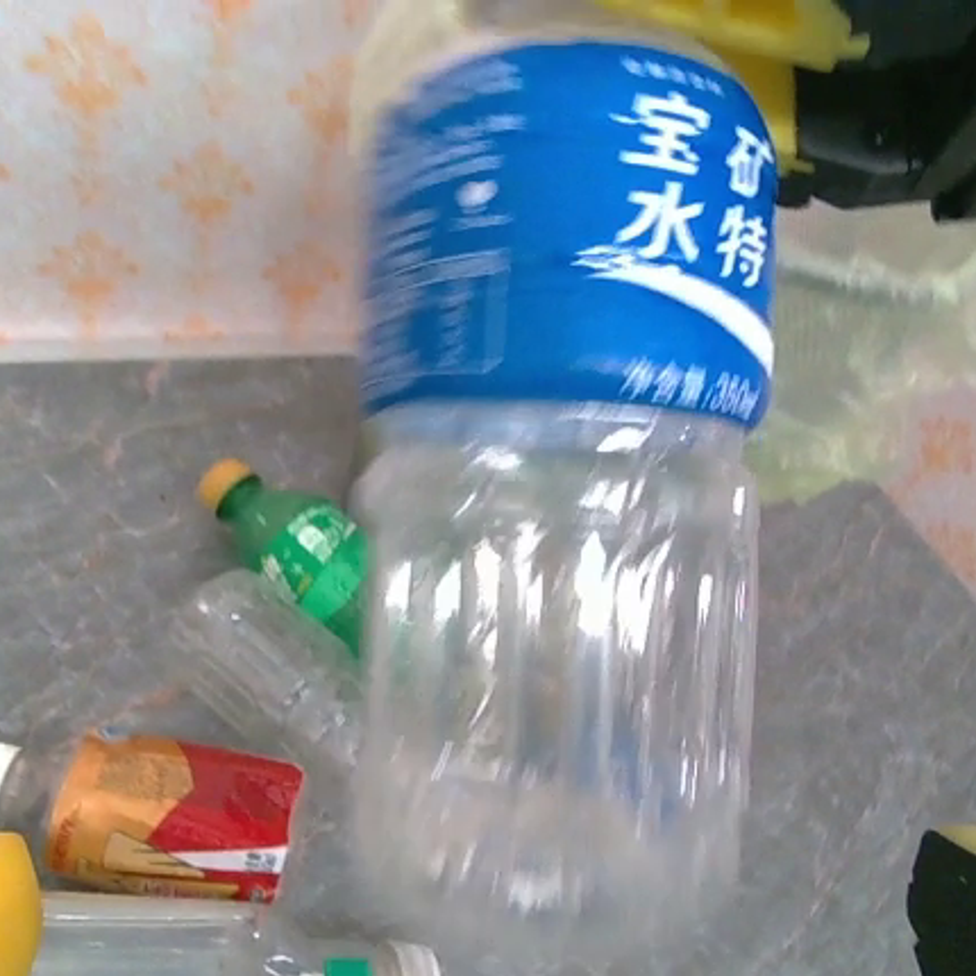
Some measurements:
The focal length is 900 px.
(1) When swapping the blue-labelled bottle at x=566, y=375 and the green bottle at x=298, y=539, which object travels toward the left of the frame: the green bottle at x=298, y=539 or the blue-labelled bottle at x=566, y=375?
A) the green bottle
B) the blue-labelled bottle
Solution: B) the blue-labelled bottle
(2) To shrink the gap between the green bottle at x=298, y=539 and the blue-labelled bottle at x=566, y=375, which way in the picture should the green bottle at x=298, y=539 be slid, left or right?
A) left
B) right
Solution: B) right
